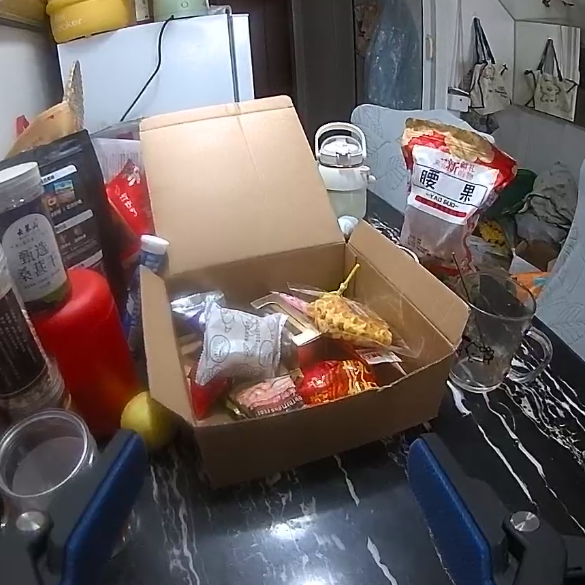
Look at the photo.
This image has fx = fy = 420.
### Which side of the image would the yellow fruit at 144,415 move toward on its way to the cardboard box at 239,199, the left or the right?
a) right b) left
a

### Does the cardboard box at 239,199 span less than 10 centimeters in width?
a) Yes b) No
b

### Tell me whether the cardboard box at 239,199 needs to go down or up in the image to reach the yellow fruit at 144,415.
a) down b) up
a

